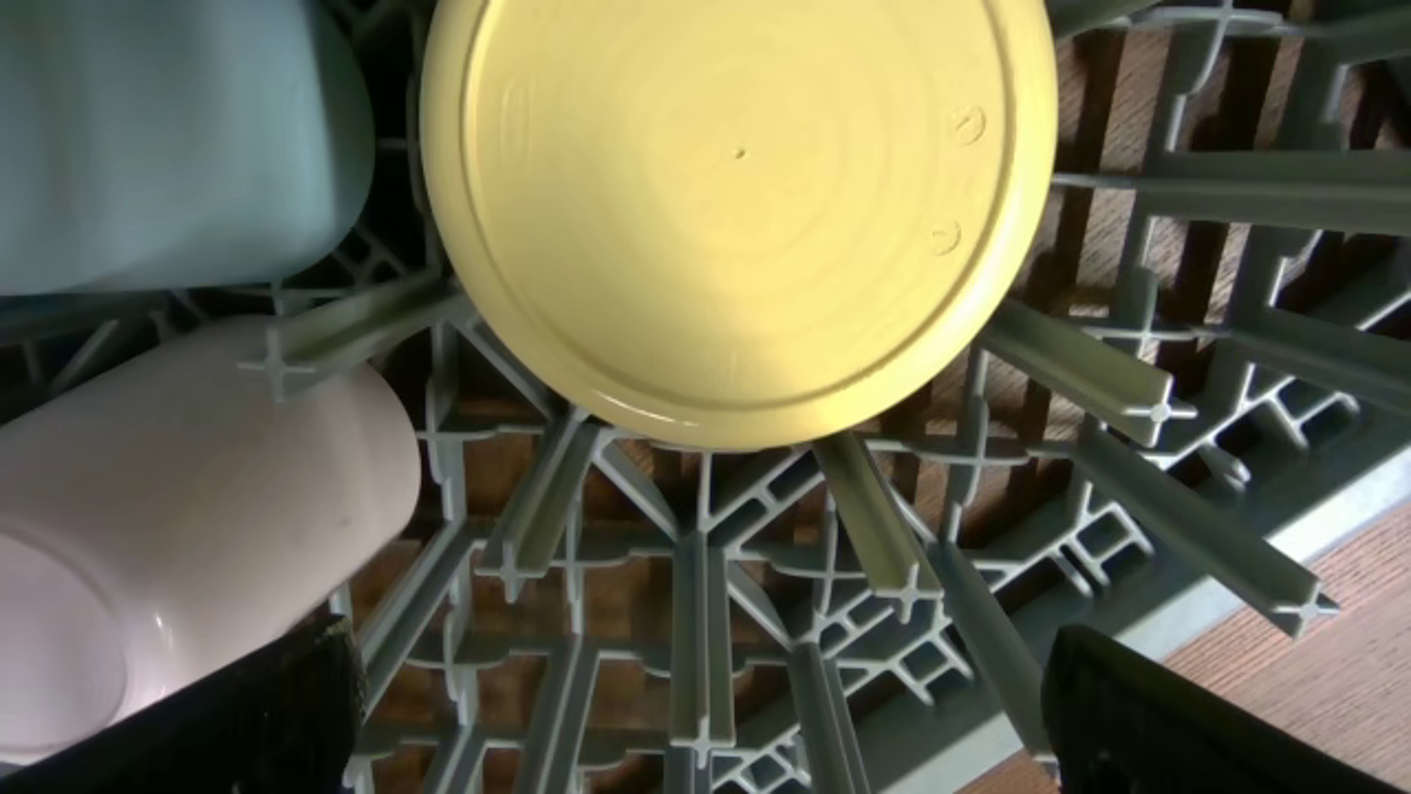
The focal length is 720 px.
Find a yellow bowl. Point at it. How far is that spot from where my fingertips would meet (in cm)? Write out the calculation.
Where the fingertips would meet: at (697, 657), depth ≈ 9.5 cm
Yellow bowl: at (737, 175), depth ≈ 10.9 cm
Forward = object depth - fingertip depth = 10.9 - 9.5 = 1.4 cm
Right of the fingertips ≈ 0.6 cm
Down from the fingertips ≈ -6.8 cm
Straight-line distance = sqrt(forward^2 + right^2 + down^2) = sqrt(1.4^2 + 0.6^2 + (-6.8)^2) = 7.0 cm
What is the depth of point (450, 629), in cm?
21.7
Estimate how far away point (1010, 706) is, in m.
0.161
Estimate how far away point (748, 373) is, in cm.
11.8
